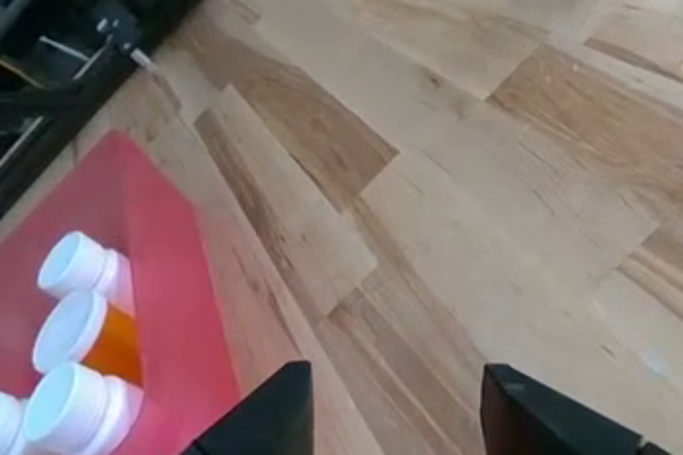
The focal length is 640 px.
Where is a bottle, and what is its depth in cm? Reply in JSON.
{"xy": [83, 410], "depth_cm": 26.0}
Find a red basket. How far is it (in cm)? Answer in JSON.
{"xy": [180, 316], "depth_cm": 30.3}
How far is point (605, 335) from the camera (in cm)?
21.0
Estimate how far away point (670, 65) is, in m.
0.249
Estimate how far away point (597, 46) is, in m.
0.279
